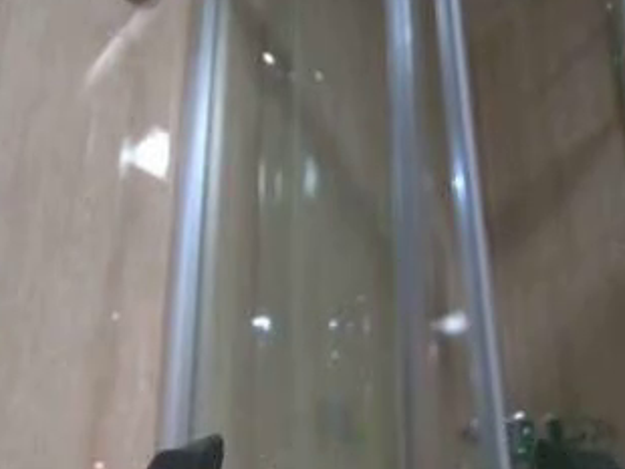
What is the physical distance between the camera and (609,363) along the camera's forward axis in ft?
3.972

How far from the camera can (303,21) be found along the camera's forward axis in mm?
955

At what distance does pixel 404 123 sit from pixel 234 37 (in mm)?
458

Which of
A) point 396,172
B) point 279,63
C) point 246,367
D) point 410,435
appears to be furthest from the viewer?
point 279,63

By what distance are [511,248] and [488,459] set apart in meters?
0.939

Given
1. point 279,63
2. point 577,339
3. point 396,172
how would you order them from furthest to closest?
point 577,339
point 279,63
point 396,172

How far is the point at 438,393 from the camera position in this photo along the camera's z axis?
575 mm

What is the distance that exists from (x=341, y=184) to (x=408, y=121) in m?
0.154

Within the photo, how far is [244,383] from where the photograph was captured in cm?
82.7

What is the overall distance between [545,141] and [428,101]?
2.683 feet

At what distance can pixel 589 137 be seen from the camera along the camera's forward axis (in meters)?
1.314

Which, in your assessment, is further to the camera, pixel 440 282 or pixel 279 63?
pixel 279 63

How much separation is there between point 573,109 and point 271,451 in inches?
36.84

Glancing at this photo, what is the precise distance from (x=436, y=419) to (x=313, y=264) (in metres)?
0.265

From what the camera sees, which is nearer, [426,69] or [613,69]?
[426,69]

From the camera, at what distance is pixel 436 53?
682 millimetres

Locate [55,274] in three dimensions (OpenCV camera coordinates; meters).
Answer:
(-0.316, 0.037, 0.828)

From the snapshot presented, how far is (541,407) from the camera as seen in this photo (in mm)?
1308

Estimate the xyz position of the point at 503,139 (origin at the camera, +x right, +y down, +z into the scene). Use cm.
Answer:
(43.4, -16.2, 146.3)

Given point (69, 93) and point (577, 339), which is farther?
point (577, 339)

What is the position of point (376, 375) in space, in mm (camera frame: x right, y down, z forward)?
(65, 105, 652)

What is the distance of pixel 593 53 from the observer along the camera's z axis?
1.328 meters

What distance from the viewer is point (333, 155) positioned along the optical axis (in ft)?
2.804
